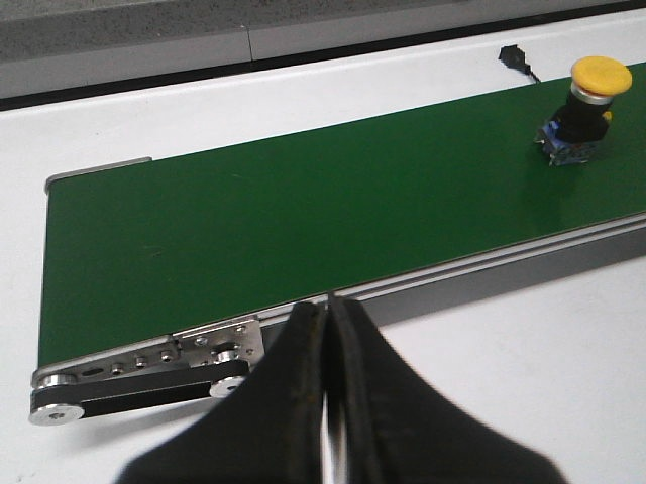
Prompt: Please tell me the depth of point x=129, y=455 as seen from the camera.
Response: The depth is 325 mm.

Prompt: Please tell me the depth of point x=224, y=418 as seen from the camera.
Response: The depth is 66 mm.

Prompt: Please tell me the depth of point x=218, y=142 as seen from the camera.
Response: The depth is 501 mm.

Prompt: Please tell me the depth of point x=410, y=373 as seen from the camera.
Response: The depth is 81 mm.

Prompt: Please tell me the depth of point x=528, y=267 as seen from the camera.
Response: The depth is 405 mm.

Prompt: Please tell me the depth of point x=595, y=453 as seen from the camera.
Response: The depth is 326 mm.

